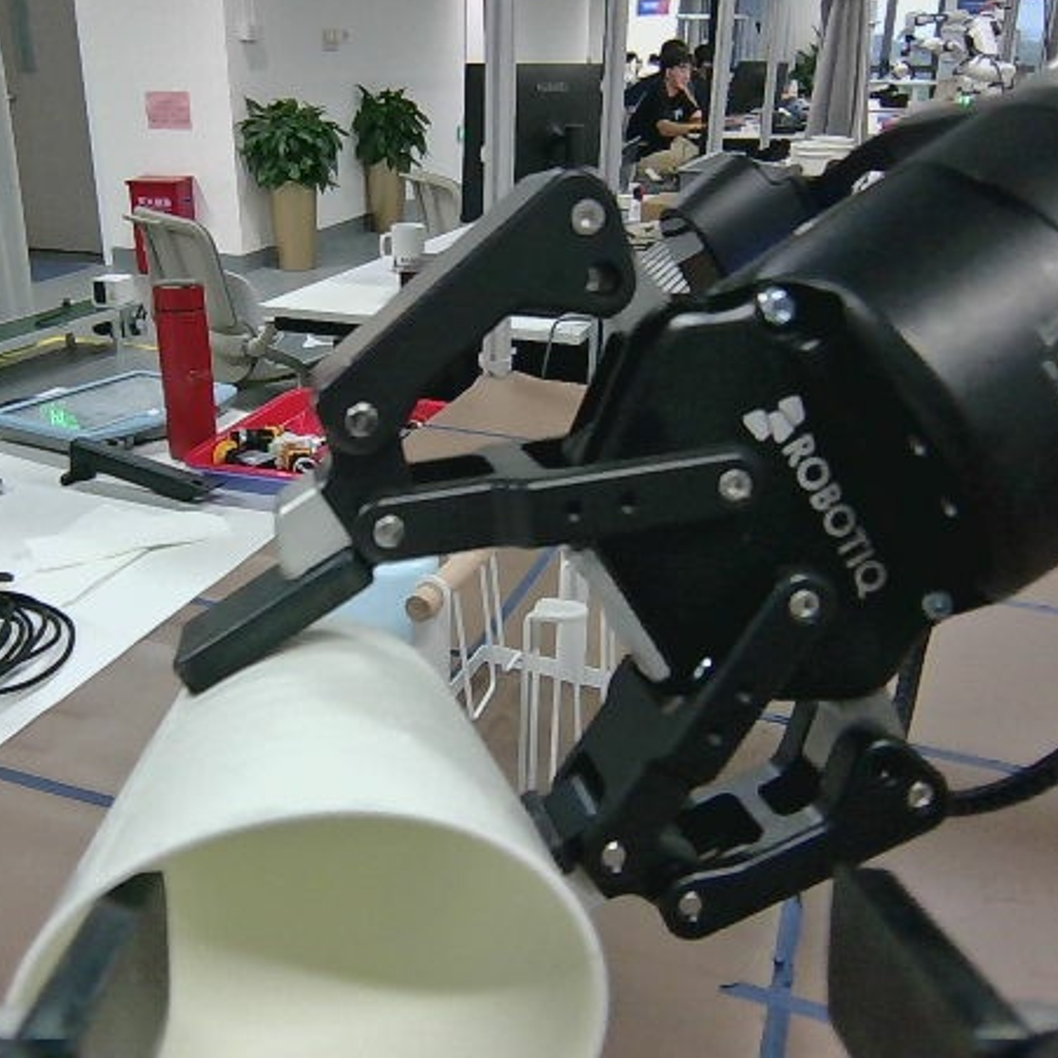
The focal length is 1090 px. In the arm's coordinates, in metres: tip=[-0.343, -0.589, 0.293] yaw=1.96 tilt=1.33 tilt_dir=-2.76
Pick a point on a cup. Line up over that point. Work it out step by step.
Cup: pixel (371, 899)
Where the gripper would land: (503, 1019)
Gap right in the picture ~ -0.021 m
Gap up in the picture ~ 0.017 m
Picture right, in the arm's axes = (cos(yaw), sin(yaw)) = (cos(1.96), sin(1.96)) = (-0.379, 0.925)
Picture up, in the arm's axes = (-sin(yaw), cos(yaw)) = (-0.925, -0.379)
Move = gap right * picture right + gap up * picture up = -0.021 * (-0.379, 0.925) + 0.017 * (-0.925, -0.379) = (-0.008, -0.026) m
Goal = tip + move = (-0.343, -0.589) + (-0.008, -0.026) = (-0.351, -0.615) m
Distance to move = sqrt((-0.008)**2 + (-0.026)**2) = 0.027 m
Lined up already (within 0.02 m)? 0.027 >= 0.02, so no
